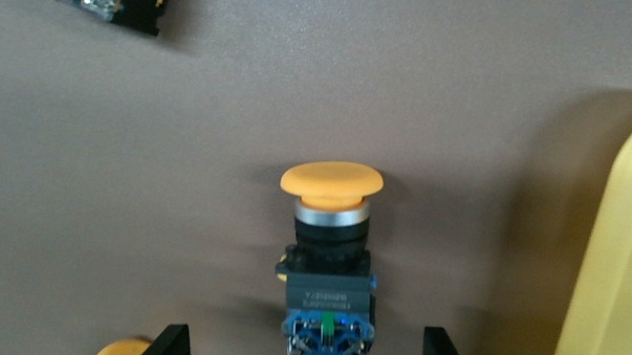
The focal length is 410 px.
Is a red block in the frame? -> No
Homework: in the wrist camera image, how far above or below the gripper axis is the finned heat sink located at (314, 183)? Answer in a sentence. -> I don't see any finned heat sink in this image.
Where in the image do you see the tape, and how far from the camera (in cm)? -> No tape in view, so I can't say.
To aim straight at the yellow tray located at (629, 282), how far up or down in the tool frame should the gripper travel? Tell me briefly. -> Approximately 1.9 centimetres up.
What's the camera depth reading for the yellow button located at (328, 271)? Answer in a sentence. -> Its depth is about 15.6 centimetres.
